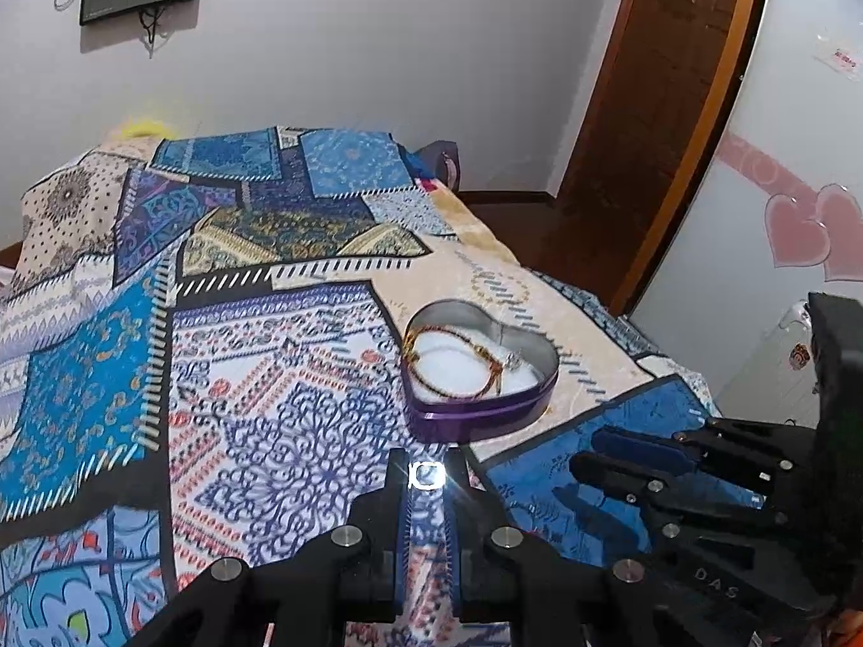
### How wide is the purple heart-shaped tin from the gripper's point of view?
3.7 inches

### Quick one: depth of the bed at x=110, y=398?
7.6 inches

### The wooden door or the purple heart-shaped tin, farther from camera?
the wooden door

